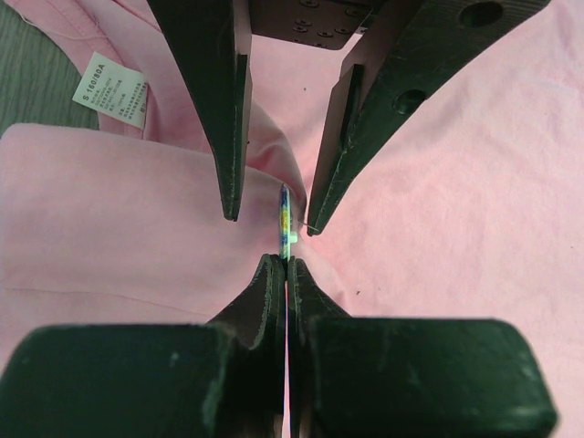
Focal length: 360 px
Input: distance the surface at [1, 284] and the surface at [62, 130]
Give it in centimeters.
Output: 8.6 centimeters.
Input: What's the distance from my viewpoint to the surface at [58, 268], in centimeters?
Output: 19.0 centimeters.
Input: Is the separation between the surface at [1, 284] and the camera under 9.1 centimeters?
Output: No.
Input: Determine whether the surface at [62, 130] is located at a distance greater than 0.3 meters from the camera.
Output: No.
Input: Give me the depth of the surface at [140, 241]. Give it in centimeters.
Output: 20.3 centimeters.
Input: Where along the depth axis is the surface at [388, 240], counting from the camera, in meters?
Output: 0.251 meters.
